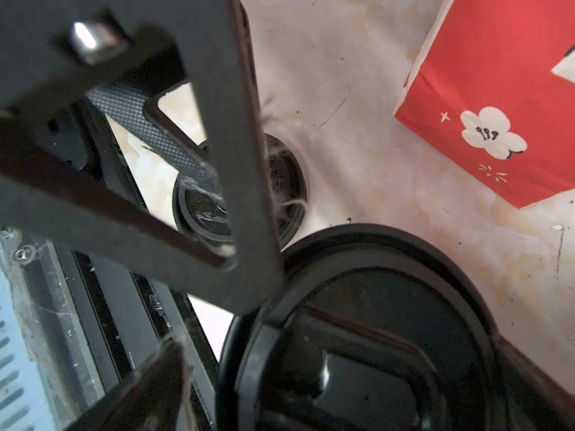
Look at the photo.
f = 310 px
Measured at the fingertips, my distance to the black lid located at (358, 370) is 1.0 centimetres.
